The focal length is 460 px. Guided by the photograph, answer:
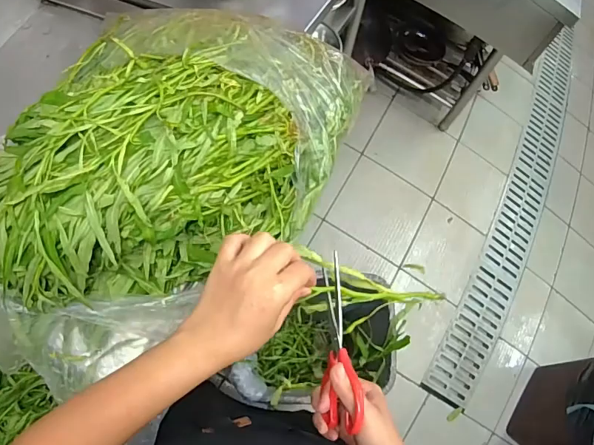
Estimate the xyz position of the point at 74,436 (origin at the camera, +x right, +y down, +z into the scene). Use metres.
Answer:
(-0.183, 0.177, 0.316)

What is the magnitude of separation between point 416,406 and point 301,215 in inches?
40.99

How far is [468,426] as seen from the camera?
1349 mm

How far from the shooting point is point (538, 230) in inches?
64.59

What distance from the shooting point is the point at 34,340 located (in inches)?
20.08

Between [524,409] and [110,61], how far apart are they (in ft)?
5.043

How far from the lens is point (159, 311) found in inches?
19.97

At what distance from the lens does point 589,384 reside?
1.069 meters

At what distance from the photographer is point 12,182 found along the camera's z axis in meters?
0.423

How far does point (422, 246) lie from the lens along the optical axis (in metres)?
1.547

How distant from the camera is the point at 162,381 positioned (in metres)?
0.341

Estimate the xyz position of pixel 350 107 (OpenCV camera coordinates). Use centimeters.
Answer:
(8.0, -16.6, 64.4)

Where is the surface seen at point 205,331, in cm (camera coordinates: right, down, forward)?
(-7.4, 8.8, 35.8)

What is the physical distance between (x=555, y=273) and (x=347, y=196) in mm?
900

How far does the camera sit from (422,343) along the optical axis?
1.411m
